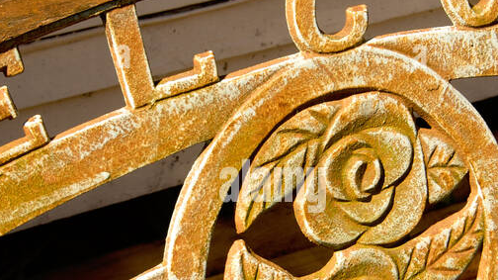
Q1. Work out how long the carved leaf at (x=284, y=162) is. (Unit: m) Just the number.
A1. 0.060

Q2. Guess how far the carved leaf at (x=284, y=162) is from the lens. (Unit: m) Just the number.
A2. 0.524

